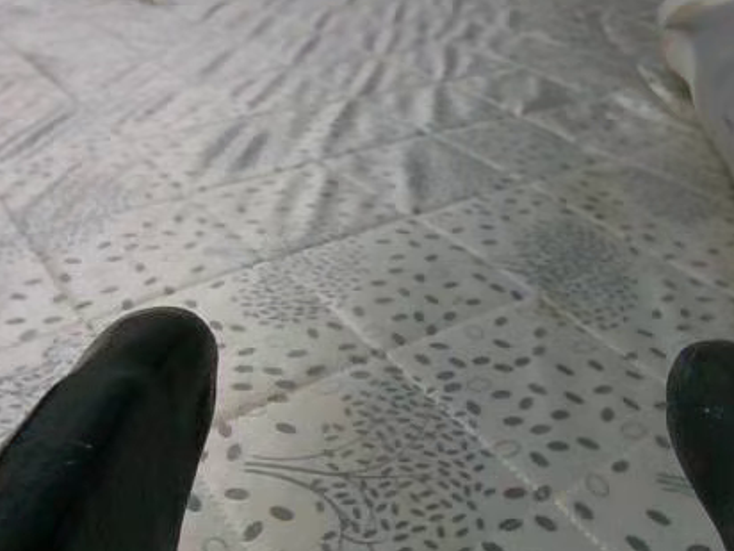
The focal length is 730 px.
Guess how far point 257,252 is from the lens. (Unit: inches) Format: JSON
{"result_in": 16.2}

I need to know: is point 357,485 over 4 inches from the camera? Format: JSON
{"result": true}

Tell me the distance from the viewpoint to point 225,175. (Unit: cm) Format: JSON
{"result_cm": 49.8}

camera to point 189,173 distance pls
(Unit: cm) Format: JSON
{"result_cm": 50.0}

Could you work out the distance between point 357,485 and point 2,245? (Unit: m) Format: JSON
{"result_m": 0.269}

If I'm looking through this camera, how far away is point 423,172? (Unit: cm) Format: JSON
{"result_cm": 50.9}

